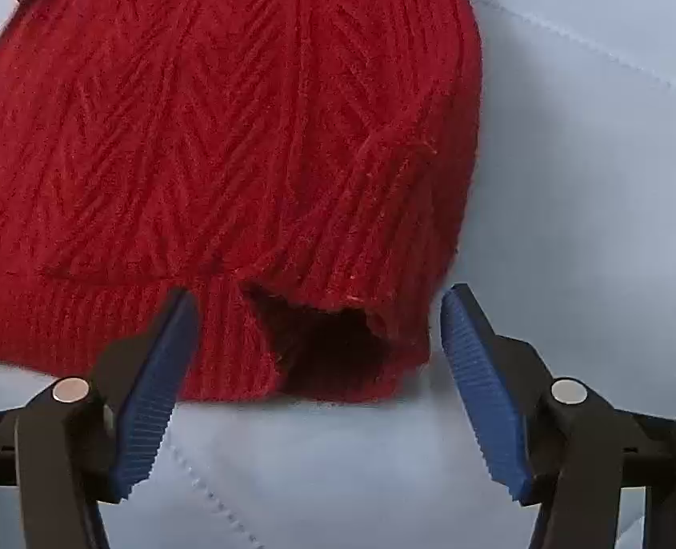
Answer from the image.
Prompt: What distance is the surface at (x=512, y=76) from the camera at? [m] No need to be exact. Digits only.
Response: 0.20

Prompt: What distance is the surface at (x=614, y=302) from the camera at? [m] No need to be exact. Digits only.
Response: 0.15

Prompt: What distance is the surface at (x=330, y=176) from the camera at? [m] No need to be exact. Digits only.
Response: 0.19

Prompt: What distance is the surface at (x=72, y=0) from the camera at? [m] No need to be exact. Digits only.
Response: 0.33

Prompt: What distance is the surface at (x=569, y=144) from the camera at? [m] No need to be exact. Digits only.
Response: 0.18

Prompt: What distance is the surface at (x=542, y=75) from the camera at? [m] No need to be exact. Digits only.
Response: 0.19

